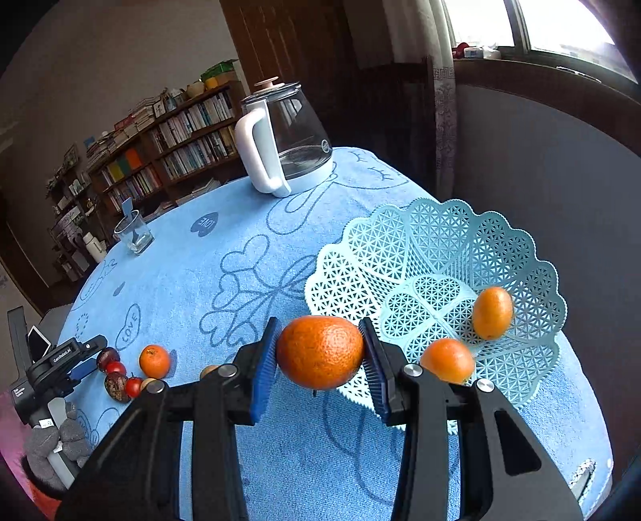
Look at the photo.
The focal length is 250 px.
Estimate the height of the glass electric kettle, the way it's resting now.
17.3 cm
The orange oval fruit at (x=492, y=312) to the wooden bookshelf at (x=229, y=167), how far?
189.4 cm
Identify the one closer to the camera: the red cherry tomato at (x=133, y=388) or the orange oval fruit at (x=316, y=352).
the orange oval fruit
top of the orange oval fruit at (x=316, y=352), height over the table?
11.1 cm
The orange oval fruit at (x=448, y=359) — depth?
14.1 cm
